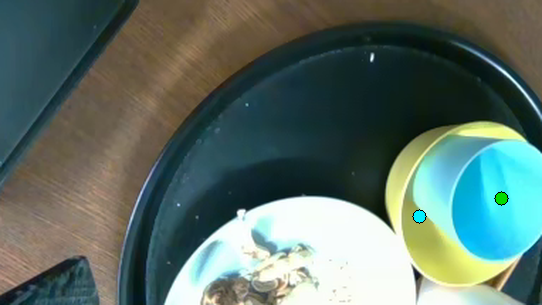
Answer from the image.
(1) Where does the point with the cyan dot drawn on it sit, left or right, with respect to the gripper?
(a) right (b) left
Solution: a
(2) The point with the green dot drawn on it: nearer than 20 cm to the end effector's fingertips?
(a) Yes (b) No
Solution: b
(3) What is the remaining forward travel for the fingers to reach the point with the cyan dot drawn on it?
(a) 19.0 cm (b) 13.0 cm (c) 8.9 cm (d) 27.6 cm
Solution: a
